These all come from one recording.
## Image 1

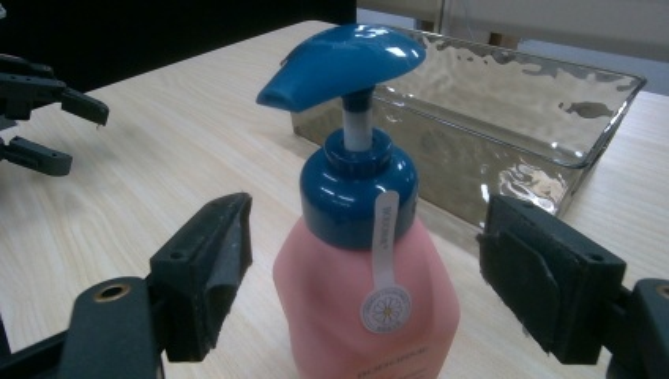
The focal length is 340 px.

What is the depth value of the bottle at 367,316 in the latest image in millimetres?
~112 mm

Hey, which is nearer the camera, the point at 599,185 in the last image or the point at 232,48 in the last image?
the point at 599,185 in the last image

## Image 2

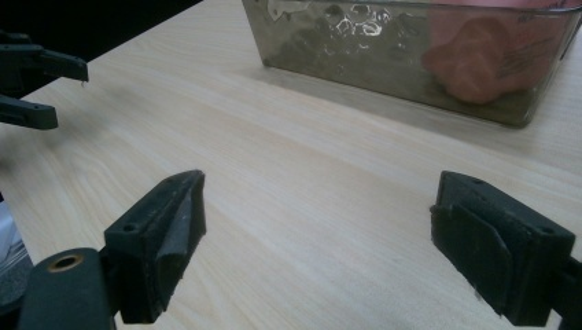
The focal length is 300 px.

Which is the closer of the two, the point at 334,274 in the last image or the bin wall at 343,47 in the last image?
the point at 334,274 in the last image

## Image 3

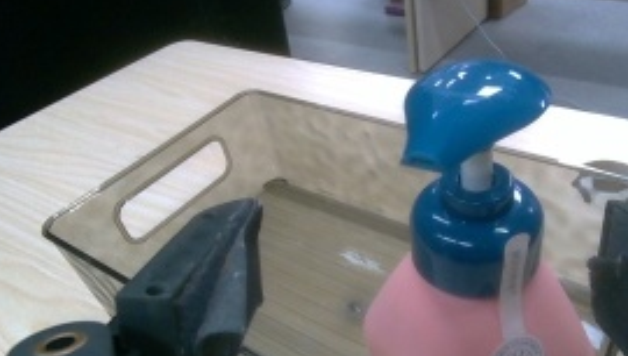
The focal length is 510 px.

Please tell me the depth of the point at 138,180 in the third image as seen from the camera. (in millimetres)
~304 mm

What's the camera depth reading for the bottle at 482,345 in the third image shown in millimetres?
~136 mm

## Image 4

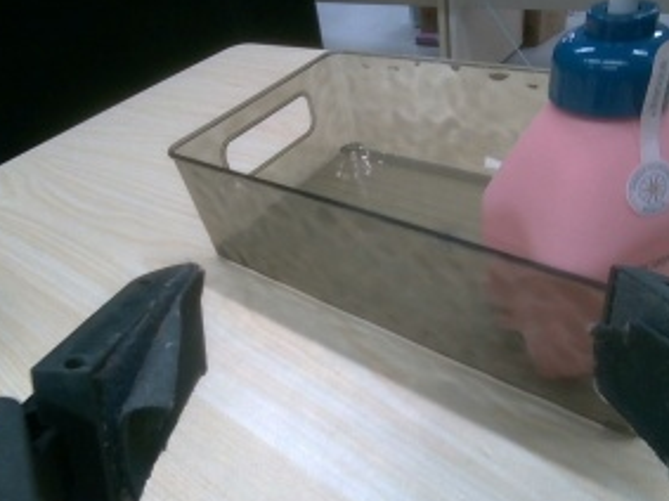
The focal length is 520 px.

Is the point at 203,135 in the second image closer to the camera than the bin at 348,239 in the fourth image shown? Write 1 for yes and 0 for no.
0

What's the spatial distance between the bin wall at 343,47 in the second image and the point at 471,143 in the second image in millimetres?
~122 mm

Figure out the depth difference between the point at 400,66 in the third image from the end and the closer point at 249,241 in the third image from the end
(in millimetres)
~35 mm

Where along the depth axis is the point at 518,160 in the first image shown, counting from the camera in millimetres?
~201 mm

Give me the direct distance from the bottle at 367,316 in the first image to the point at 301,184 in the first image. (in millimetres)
~48 mm

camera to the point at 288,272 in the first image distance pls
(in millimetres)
~131 mm

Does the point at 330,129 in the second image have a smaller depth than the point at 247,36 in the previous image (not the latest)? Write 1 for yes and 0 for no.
1

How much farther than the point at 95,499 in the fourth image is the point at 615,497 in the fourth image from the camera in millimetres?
~112 mm

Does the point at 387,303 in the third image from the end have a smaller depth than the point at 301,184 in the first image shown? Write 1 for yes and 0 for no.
0

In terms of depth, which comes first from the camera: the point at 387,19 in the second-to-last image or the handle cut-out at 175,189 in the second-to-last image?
the handle cut-out at 175,189 in the second-to-last image

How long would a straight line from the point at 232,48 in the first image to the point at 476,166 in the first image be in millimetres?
~523 mm

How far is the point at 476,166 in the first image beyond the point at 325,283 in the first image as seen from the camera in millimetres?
~113 mm

